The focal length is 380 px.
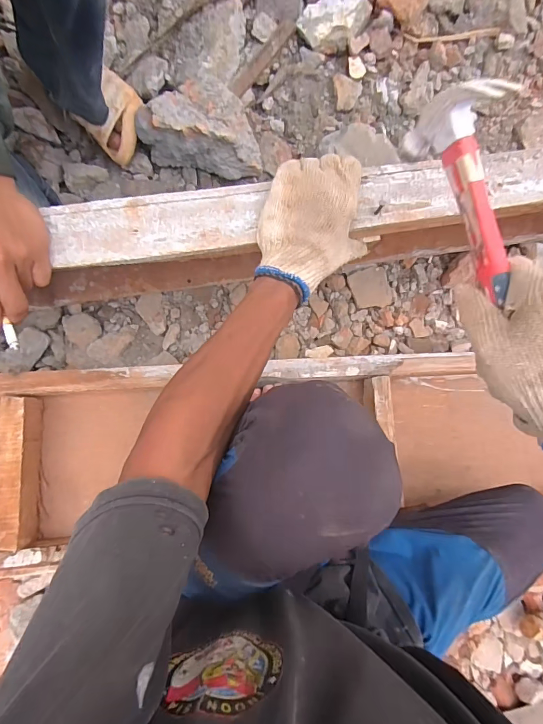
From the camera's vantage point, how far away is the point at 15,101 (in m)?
0.705

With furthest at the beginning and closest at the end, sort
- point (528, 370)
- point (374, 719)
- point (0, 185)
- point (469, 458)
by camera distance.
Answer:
point (469, 458) > point (0, 185) > point (528, 370) > point (374, 719)

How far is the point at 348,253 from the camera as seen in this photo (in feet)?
1.432

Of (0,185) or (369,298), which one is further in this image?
(369,298)

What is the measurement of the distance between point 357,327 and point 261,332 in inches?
18.92

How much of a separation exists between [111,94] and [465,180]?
25.70 inches

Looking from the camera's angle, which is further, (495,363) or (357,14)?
(357,14)

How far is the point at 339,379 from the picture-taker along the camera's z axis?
70.6cm

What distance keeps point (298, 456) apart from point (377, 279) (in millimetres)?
621

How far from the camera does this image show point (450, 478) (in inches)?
28.12

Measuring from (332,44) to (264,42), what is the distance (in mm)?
132

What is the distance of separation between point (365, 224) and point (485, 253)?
0.526 feet

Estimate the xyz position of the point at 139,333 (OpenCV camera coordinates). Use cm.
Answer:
(-24.8, -5.3, 71.8)

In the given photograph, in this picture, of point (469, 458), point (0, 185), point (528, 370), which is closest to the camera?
point (528, 370)

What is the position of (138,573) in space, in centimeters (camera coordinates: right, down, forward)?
(-7.1, 11.3, 20.4)

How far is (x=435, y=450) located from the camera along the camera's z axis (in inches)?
28.45

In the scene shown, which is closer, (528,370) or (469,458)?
(528,370)

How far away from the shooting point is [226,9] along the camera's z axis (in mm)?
692

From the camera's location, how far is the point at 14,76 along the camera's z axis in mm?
718

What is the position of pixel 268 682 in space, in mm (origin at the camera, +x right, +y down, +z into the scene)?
(-2, 182, 216)

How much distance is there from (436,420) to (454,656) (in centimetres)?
57.6

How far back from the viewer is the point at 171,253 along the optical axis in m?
0.406

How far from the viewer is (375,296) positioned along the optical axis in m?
0.781
